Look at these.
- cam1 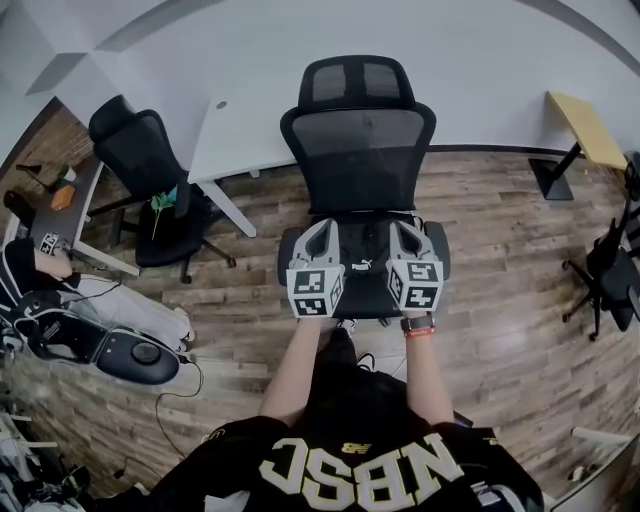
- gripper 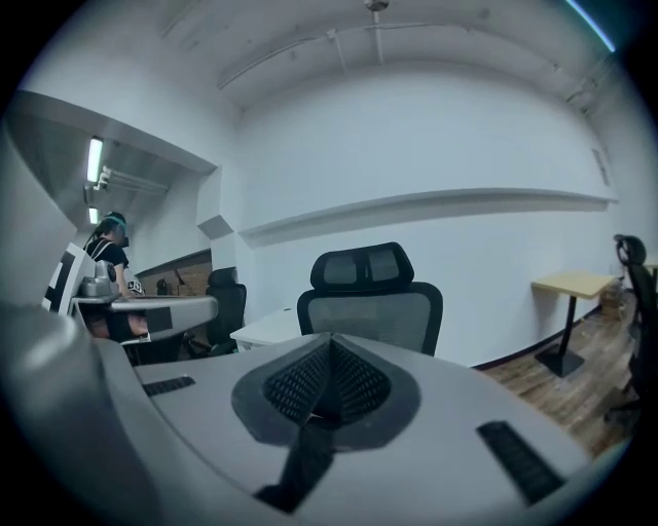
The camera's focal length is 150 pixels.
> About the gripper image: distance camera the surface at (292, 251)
It's about 119cm away.
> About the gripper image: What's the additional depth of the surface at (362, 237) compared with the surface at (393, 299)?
57cm.
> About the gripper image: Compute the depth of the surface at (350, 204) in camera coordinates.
96cm, roughly.
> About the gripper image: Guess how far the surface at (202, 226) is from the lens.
It's about 117cm away.
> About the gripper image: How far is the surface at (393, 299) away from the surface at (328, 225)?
77cm or so.
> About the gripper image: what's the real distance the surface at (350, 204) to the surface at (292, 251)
It comes to 56cm.
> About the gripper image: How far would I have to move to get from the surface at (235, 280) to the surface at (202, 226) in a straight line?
Around 64cm, point to point.
